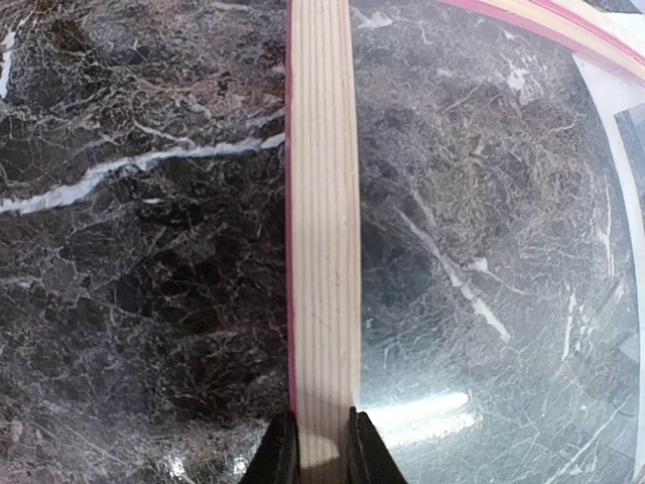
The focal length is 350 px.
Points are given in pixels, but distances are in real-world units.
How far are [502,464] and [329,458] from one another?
0.131 m

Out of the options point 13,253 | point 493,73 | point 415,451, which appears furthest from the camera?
point 493,73

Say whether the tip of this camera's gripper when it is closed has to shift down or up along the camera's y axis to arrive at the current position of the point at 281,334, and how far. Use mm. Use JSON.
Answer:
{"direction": "up", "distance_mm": 21}

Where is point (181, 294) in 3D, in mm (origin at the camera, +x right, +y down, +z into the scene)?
(-46, 18, 114)

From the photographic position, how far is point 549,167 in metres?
0.160

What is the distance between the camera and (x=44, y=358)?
9.9 cm

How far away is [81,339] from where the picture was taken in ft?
0.342

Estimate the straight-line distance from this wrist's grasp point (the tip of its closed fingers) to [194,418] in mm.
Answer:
52

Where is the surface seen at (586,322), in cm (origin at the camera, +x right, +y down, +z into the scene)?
(16.6, 4.8, 16.2)

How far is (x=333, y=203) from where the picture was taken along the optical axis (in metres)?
0.088

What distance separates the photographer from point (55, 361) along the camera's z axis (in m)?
0.101

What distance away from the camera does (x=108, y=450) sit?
102 millimetres

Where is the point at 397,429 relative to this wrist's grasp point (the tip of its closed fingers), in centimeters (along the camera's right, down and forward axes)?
(3.3, 2.5, 3.7)

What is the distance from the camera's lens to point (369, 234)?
0.431 ft

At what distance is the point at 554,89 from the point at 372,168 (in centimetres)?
15.2

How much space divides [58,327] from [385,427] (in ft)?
0.444

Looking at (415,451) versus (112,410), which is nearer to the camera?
(112,410)

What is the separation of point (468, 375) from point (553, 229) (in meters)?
0.093

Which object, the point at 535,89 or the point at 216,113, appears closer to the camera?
the point at 216,113

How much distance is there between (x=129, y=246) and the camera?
4.37 inches

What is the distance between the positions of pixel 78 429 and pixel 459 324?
0.165m

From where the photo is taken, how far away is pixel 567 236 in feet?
0.526

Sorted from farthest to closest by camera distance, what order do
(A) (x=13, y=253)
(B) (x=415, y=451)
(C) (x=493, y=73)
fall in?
(C) (x=493, y=73) → (B) (x=415, y=451) → (A) (x=13, y=253)

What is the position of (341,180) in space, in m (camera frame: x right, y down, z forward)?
(0.007, -0.016, 0.089)

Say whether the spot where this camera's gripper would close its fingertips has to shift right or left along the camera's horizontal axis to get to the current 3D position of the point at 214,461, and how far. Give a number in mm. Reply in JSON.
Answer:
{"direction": "left", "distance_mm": 41}

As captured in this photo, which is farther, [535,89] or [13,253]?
[535,89]

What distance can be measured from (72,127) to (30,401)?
0.111 m
